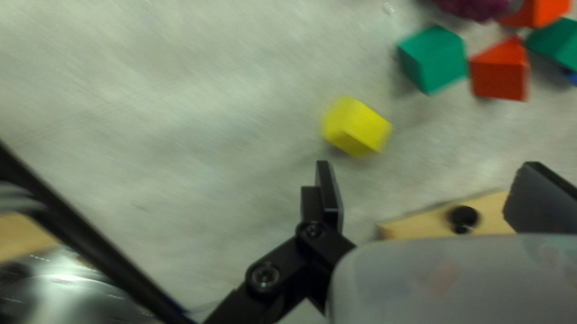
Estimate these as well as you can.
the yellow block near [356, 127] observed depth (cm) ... 25.0
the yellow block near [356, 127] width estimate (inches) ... 2.2
